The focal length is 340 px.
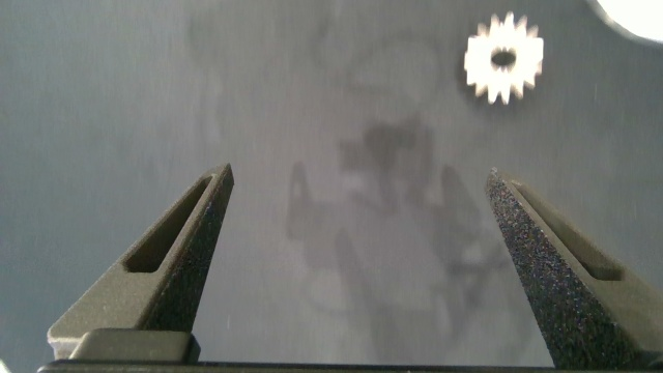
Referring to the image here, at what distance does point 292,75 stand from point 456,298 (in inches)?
7.60

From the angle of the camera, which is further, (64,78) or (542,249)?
(64,78)

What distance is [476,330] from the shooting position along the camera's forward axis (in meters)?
0.240

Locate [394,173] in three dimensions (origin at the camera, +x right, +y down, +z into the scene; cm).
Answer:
(4.3, -0.9, 22.9)

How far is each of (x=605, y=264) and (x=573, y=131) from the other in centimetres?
16.3

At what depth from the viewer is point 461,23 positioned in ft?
0.682

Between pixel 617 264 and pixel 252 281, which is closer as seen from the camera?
pixel 617 264

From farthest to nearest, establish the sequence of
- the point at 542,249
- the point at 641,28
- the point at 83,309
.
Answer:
the point at 641,28 > the point at 542,249 > the point at 83,309

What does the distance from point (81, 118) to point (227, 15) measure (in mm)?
136

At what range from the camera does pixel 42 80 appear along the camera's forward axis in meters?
0.248

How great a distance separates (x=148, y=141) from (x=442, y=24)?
218mm

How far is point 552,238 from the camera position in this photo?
0.288 feet

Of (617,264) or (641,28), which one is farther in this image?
(641,28)

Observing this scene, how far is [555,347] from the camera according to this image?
0.085 metres

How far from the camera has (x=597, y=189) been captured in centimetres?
21.4

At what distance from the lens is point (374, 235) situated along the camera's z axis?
238 mm

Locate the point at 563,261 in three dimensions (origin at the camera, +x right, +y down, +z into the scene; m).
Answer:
(0.057, 0.019, 0.082)

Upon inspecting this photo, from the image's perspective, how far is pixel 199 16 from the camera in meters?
0.226

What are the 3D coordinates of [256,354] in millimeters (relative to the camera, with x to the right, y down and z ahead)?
(-59, 134, 265)

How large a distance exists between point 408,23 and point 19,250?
0.349m

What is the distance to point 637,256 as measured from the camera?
21.8cm

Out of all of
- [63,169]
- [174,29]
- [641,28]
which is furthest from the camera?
[63,169]
